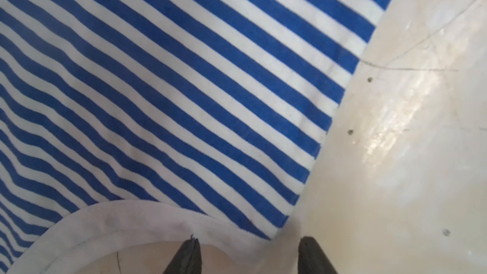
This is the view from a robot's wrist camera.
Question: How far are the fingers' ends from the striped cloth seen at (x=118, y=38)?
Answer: 90mm

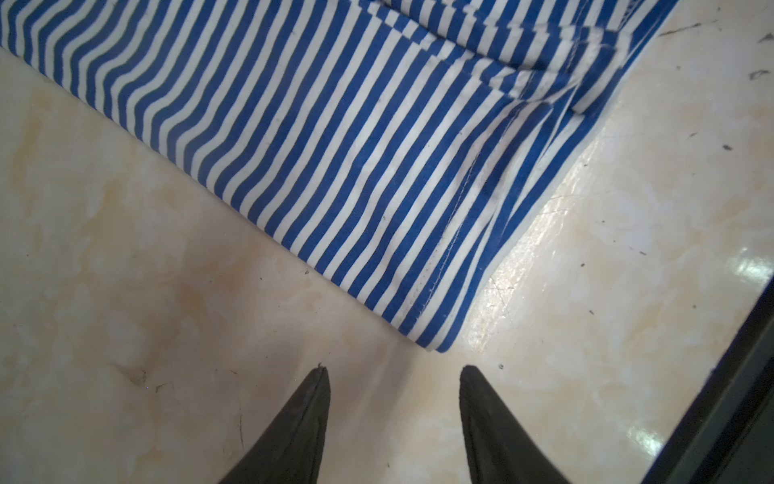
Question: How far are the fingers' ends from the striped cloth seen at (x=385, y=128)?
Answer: 101mm

